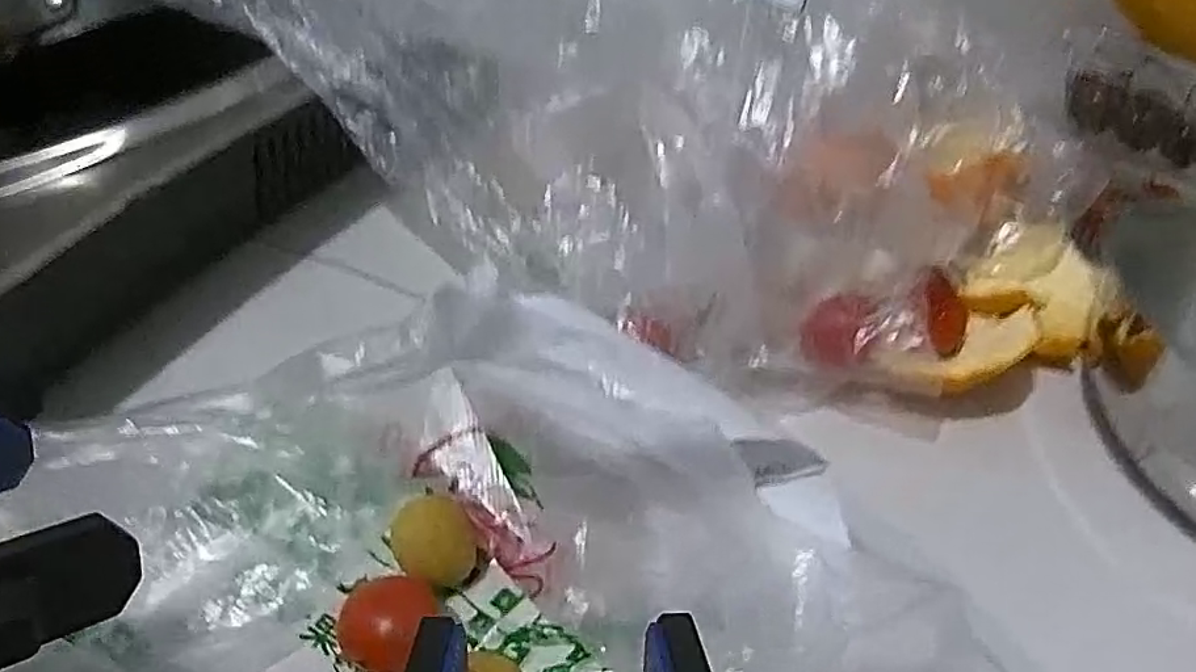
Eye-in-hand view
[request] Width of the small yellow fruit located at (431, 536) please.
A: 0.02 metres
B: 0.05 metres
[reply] A
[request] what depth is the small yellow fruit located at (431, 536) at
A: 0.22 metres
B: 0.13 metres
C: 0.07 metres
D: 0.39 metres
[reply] A
